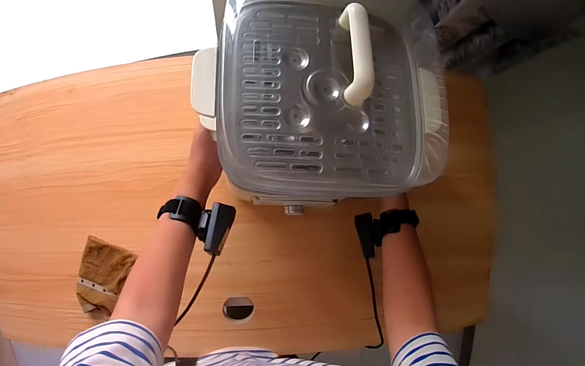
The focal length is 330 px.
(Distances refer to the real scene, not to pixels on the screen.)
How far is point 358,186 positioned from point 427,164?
9.0cm

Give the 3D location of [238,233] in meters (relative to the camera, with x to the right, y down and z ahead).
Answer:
(-0.096, 0.089, 0.569)

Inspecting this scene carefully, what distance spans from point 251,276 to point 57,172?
43.5 cm

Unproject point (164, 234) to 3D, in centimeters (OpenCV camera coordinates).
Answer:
(-16.0, 6.3, 38.0)

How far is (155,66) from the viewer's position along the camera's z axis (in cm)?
57.2

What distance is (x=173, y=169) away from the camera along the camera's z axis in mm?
565

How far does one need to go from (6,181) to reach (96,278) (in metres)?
0.306

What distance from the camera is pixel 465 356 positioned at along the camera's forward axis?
4.580ft

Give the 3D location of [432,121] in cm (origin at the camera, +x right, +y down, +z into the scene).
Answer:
(16.4, -7.4, 35.1)

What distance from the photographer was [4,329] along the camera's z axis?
470 millimetres

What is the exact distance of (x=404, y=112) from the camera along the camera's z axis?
1.176 ft

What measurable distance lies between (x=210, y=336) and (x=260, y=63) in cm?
52.5

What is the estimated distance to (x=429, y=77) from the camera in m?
0.357

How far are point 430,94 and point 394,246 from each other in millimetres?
221

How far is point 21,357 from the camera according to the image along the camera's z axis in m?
1.079

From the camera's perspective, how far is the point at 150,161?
55.3 centimetres

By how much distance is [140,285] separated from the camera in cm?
32.8
